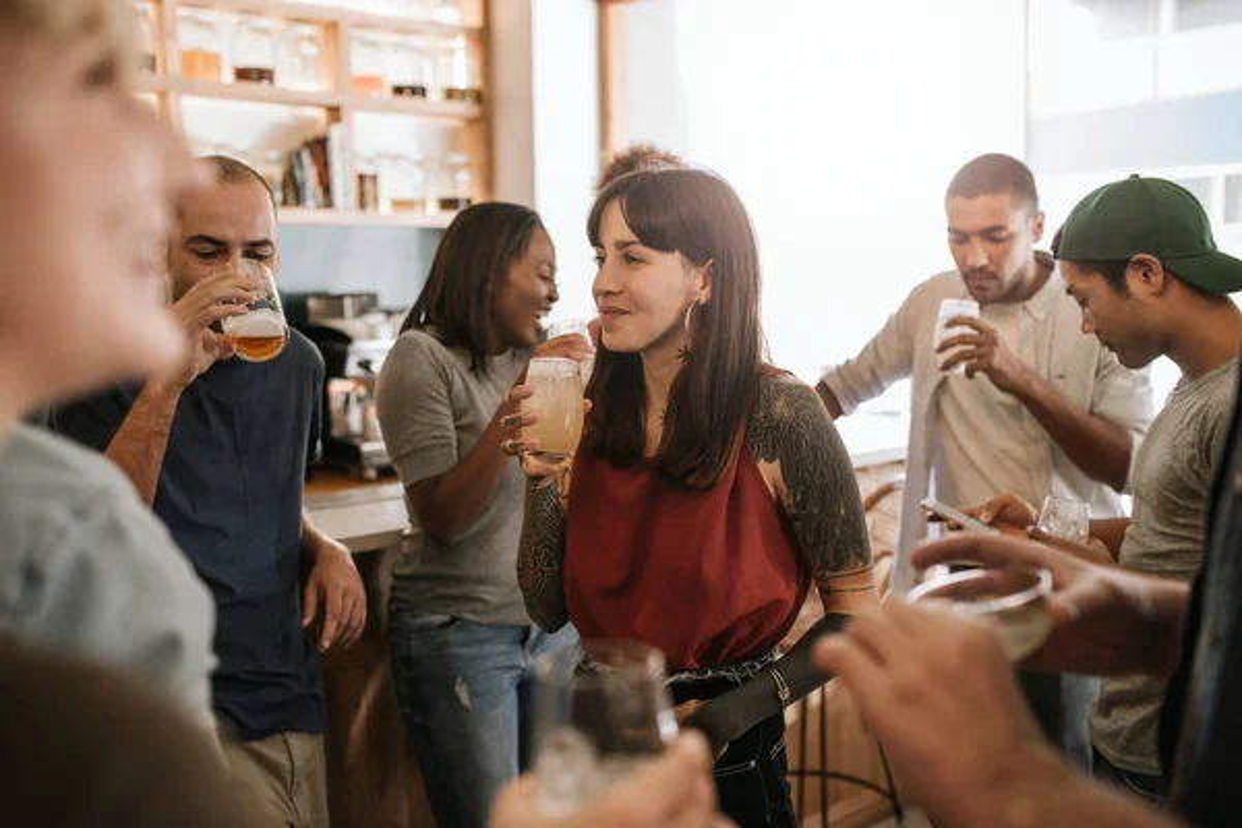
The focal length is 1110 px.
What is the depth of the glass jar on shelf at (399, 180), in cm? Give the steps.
Edges: (402, 155), (402, 212)
Physical size ≈ 26.3 cm
Size in the image = 212 − 155 = 57 px
Distance = focal length × physical size / size in the image = 1110 × 26.3 / 57 = 512.2 cm
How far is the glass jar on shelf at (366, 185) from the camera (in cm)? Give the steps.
Edges: (369, 159), (370, 211)
Physical size ≈ 22.9 cm
Size in the image = √((370 − 369)² + (211 − 159)²) = 52 px
Distance = focal length × physical size / size in the image = 1110 × 22.9 / 52 = 488.8 cm
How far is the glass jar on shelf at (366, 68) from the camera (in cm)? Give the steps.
Edges: (367, 37), (369, 95)
Physical size ≈ 25.8 cm
Size in the image = √((369 − 367)² + (95 − 37)²) = 58 px
Distance = focal length × physical size / size in the image = 1110 × 25.8 / 58 = 493.8 cm
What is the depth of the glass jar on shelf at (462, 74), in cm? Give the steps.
Edges: (456, 37), (465, 102)
Physical size ≈ 30.9 cm
Size in the image = √((465 − 456)² + (102 − 37)²) = 66 px
Distance = focal length × physical size / size in the image = 1110 × 30.9 / 66 = 519.7 cm
